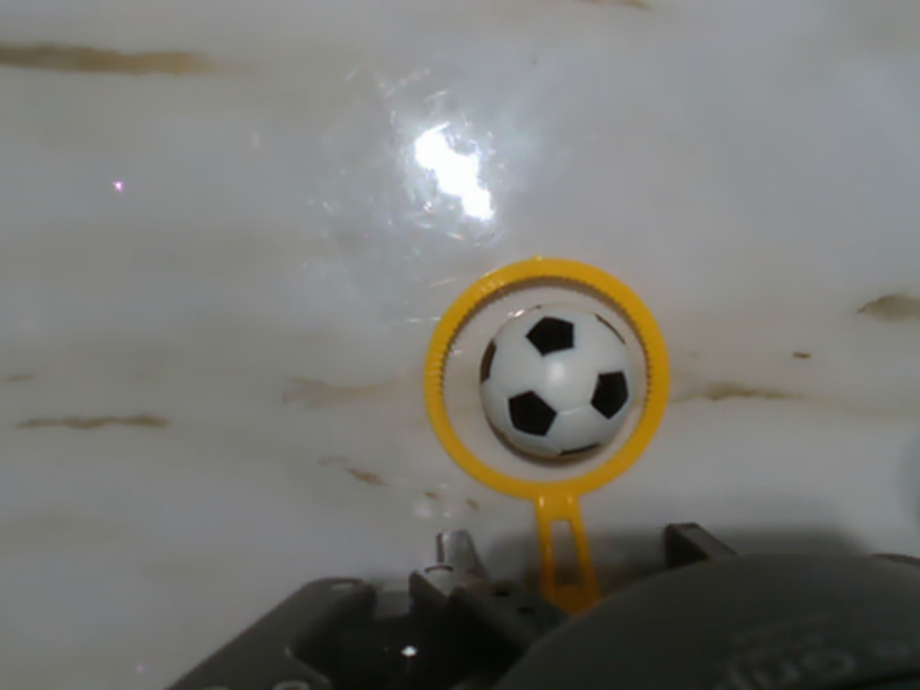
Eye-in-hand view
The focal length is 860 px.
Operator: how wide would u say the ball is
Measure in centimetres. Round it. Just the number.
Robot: 3
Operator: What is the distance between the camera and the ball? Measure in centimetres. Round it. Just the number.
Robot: 18
